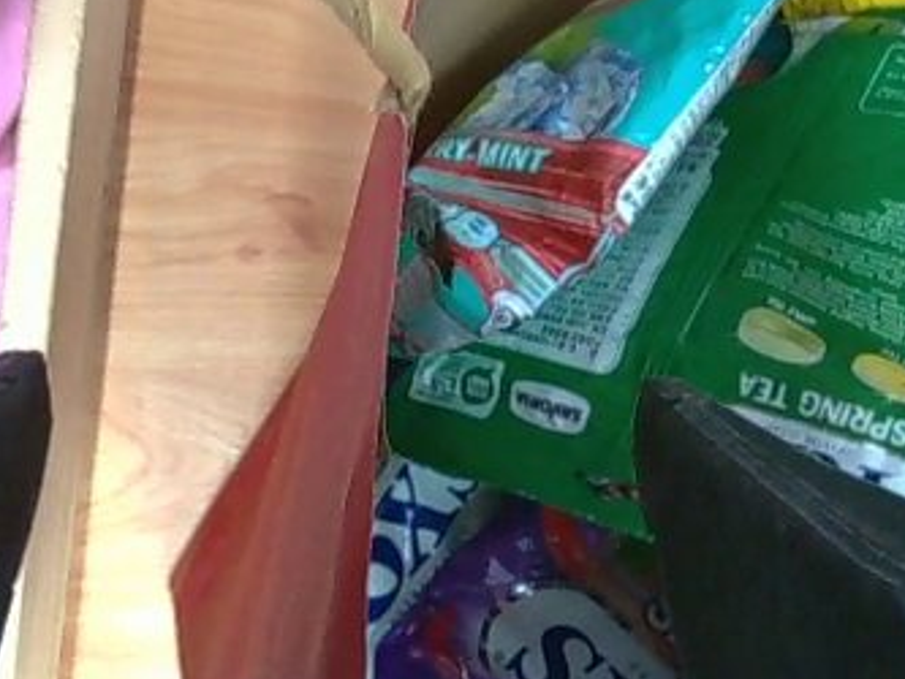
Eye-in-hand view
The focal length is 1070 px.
**Sweeping your gaze up the frame from its lower edge, which would you notice first, the purple packet @ (547, 609) or the green packet @ (854, 245)? Format: JSON**
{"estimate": "the purple packet"}

**Dragging the green packet @ (854, 245) to the left in the image: toward the centre or away from the centre? Format: JSON**
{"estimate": "toward the centre"}

**Project the centers of the green packet @ (854, 245) and the purple packet @ (547, 609) onto the image's horizontal axis. Which end of the resulting interval, right or left, comes from the purple packet @ (547, 609)? Format: JSON**
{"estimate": "left"}

**To push the purple packet @ (547, 609) away from the gripper, which side of it should your hand go on, left or right, as seen from the camera? Format: JSON**
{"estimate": "left"}

